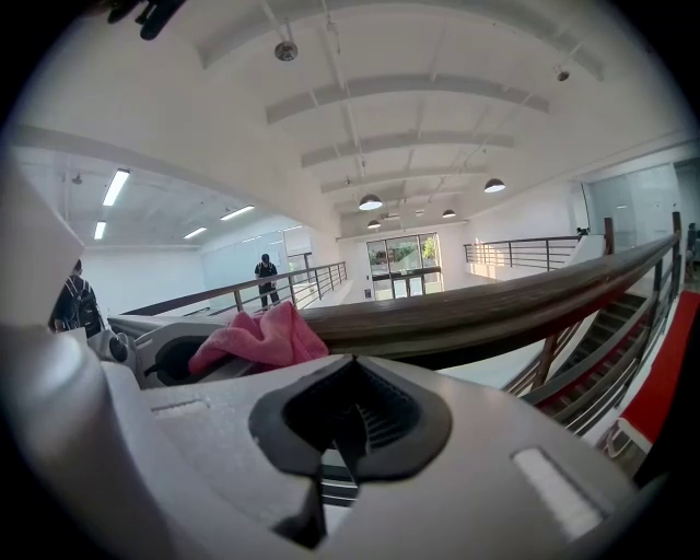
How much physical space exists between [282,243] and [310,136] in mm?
3206

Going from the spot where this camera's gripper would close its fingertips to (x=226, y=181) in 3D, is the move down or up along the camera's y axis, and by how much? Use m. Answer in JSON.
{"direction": "up", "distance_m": 1.134}

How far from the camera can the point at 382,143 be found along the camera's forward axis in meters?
3.20

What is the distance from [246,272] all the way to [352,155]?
496.9 cm

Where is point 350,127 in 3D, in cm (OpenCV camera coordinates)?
(-11.2, -306.3, 270.9)

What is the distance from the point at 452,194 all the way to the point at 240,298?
8.28 metres

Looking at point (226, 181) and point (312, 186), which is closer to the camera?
point (226, 181)

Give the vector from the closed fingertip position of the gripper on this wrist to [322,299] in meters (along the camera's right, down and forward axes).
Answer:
(-0.904, 0.552, 4.263)

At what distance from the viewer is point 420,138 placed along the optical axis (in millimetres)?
3044

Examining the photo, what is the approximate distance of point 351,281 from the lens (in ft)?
24.95

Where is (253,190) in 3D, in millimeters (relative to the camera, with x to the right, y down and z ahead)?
(-1403, -1174, 1898)

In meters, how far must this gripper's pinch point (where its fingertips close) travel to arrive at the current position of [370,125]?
4.10

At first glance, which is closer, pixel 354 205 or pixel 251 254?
pixel 251 254

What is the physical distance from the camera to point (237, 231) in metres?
5.08

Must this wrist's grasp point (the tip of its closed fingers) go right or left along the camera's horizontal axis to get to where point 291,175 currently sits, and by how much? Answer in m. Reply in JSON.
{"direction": "left", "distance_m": 1.353}

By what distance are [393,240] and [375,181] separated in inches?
130.18

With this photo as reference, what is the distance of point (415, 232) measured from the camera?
726.3cm

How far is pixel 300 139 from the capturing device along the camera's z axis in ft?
9.19

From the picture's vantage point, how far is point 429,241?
290.92 inches

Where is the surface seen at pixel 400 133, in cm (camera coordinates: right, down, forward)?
(101.5, -323.8, 299.3)

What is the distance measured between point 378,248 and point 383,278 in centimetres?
141.9

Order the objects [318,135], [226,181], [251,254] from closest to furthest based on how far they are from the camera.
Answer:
[226,181]
[318,135]
[251,254]

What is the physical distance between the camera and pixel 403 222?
5.95m

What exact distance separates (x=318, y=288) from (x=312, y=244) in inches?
59.20

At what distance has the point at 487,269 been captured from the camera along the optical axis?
5.56 meters

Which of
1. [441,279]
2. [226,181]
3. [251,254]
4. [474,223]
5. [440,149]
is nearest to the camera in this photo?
[226,181]

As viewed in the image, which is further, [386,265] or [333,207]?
[386,265]
